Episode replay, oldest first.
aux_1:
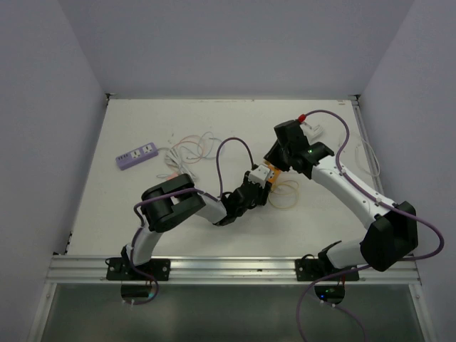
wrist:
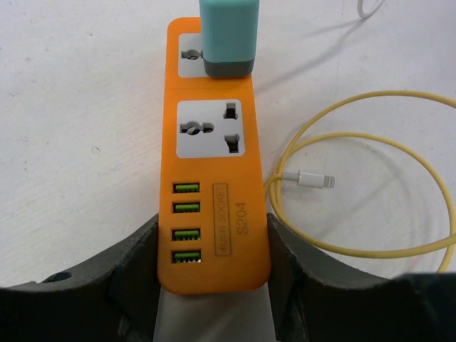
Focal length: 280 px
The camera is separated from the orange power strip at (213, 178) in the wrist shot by 129 mm.
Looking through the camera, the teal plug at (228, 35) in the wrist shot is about 128 mm away.
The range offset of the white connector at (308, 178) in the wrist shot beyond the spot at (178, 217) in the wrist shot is 49 mm.
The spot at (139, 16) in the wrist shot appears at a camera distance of 207 mm.
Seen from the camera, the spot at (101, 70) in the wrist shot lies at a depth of 185 mm.
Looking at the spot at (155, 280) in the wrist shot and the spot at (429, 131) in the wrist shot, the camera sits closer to the spot at (155, 280) in the wrist shot.
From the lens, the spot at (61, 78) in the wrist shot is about 179 mm away.
